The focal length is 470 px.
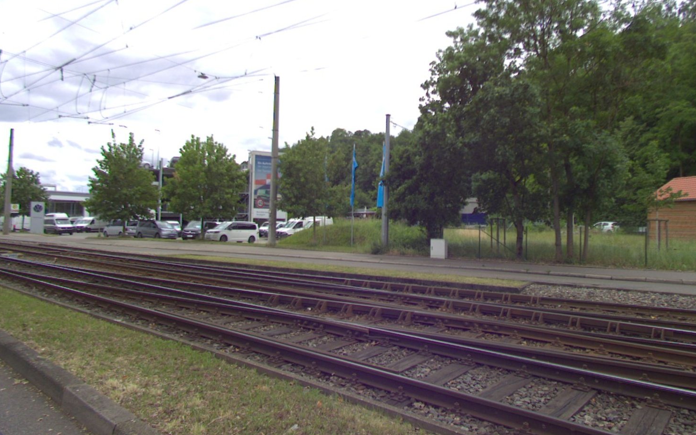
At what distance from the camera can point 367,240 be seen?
33027 millimetres

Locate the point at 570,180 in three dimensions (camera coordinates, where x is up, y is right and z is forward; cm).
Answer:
(162, 1009, 2099)

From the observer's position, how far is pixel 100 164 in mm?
44485

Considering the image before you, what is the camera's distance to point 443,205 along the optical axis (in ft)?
86.0

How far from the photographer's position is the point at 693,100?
156 ft

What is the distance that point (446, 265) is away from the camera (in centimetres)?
2089

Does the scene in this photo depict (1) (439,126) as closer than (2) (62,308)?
No

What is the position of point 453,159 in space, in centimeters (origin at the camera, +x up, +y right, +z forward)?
(235, 440, 1940)

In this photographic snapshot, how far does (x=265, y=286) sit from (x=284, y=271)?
9.49 ft

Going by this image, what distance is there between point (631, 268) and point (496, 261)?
562cm

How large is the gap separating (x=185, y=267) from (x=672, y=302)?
13.7 meters

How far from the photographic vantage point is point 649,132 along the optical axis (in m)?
54.7

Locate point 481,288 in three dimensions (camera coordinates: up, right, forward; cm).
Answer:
(-169, 331, 1160)

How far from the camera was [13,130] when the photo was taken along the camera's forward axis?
52583 mm

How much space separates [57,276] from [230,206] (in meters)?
22.7

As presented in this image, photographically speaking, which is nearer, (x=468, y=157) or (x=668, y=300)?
(x=668, y=300)

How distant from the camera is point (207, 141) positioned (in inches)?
1547

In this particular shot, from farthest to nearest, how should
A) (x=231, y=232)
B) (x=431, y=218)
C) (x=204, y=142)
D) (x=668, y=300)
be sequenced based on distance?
1. (x=231, y=232)
2. (x=204, y=142)
3. (x=431, y=218)
4. (x=668, y=300)

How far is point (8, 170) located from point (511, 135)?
53.7 meters

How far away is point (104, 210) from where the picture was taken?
4383 centimetres

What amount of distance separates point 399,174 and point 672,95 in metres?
39.8

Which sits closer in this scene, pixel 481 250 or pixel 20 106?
pixel 20 106

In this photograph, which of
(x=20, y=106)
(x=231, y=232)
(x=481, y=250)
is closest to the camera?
(x=20, y=106)
